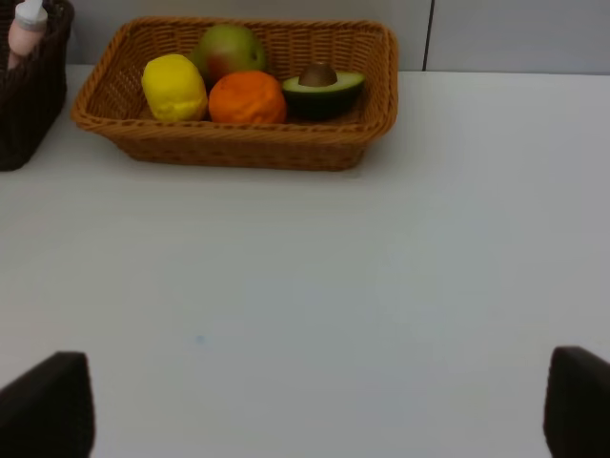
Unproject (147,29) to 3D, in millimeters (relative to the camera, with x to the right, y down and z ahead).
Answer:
(-170, -221, 628)

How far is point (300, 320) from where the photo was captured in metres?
0.448

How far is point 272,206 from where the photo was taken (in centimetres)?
53.5

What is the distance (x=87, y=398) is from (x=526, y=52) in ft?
2.124

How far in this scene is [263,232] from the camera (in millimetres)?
513

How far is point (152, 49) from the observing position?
642 millimetres

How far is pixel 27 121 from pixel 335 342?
14.44 inches

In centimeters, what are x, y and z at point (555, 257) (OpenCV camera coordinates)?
(20.8, 1.9, 48.0)

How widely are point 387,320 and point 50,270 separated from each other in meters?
0.286

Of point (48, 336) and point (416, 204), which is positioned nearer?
point (48, 336)

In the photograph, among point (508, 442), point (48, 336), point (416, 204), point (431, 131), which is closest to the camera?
point (508, 442)

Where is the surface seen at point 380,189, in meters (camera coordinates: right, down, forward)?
(0.072, -0.042, 0.544)

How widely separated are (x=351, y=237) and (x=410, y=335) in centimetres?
10.9

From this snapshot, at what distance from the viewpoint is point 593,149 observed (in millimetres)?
570

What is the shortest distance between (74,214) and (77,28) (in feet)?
0.844

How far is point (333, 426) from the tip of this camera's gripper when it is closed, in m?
0.287

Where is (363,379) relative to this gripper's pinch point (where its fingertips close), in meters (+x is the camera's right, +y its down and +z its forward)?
(0.038, 0.073, 0.292)

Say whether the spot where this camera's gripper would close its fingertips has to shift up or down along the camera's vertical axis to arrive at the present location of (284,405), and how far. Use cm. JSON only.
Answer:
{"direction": "down", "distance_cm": 8.9}

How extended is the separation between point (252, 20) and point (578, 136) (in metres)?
0.356

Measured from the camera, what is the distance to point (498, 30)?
628 millimetres

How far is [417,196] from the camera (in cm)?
53.6

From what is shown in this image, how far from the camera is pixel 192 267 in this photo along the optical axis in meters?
0.488

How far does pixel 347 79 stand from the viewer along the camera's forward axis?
1.914 ft

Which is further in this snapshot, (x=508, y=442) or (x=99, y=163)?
(x=99, y=163)

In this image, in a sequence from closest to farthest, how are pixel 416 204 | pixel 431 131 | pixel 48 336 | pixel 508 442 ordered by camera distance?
1. pixel 508 442
2. pixel 48 336
3. pixel 416 204
4. pixel 431 131

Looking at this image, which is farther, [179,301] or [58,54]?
[58,54]

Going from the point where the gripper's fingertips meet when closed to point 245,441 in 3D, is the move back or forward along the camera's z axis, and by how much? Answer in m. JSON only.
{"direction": "forward", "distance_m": 0.265}
